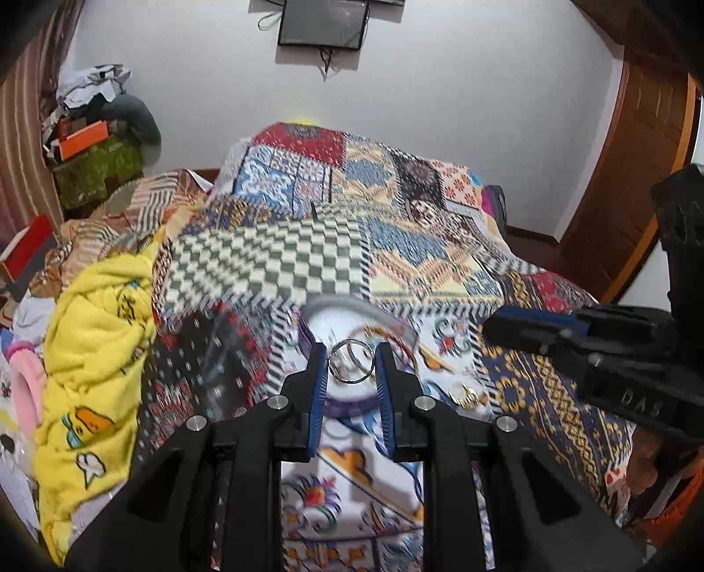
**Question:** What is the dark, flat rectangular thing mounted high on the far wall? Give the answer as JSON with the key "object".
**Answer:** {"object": "wall-mounted screen"}

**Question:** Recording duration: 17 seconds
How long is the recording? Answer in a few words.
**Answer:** 17 seconds

**Question:** From where this photo was taken, how far away is the spot at [273, 260]? Use a full sentence.
**Answer:** The camera sees the spot at [273, 260] at a depth of 27.6 cm.

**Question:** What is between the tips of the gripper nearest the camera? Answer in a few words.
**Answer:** A thin metal ring or bangle

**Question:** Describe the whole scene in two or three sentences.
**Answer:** A bed with a colourful patchwork-patterned cover fills most of a room with pale walls and a brown wooden door. A bright yellow cloth with cartoon-like prints lies on the left, near a pile of assorted belongings. Black gripper parts reach in from the bottom and the right, over an open container on the bed.

